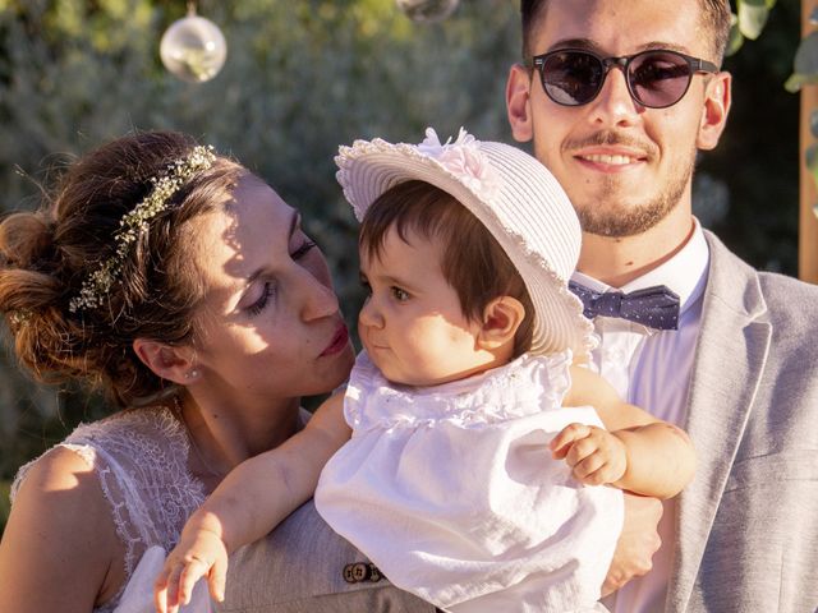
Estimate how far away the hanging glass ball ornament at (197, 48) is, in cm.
537.5
